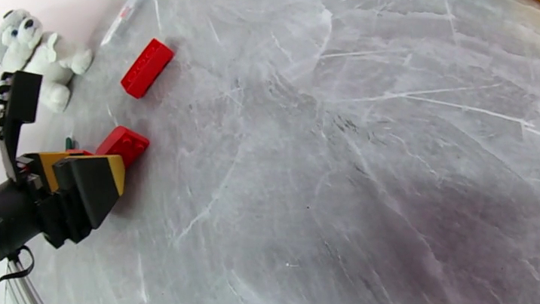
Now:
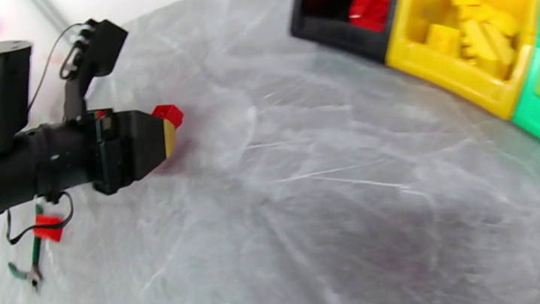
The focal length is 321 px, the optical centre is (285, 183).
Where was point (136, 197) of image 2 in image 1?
[177, 120]
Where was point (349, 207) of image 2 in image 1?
[461, 142]
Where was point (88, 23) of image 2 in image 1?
moved
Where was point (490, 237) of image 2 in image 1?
out of view
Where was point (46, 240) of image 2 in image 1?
hidden
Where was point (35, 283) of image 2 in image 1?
hidden
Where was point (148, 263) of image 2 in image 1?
[188, 203]
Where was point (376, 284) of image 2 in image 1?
[491, 251]
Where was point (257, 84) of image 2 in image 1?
out of view
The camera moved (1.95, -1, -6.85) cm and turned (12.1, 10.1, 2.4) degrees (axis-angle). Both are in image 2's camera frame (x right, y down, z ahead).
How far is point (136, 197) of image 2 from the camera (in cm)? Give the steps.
Match in image 1: (177, 120)
Lens distortion: too large to triangulate
Depth by eye ~ 32.3 cm
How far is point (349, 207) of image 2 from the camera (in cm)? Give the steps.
Match in image 1: (461, 142)
Lens distortion: too large to triangulate
Depth by eye ~ 24.2 cm
